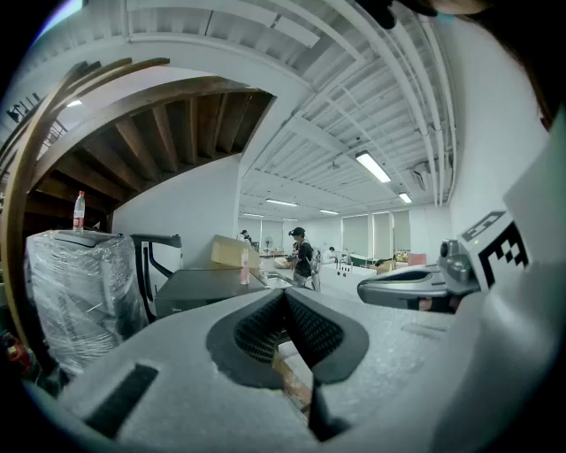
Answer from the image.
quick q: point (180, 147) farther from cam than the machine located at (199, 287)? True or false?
true

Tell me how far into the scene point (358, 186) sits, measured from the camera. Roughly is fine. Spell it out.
three hundred thirty-nine centimetres

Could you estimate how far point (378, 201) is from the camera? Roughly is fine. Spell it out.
four hundred thirty-one centimetres

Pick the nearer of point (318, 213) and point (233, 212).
point (233, 212)

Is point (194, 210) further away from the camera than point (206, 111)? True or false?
true

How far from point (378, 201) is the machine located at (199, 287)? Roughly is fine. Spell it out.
five hundred fifty-three centimetres

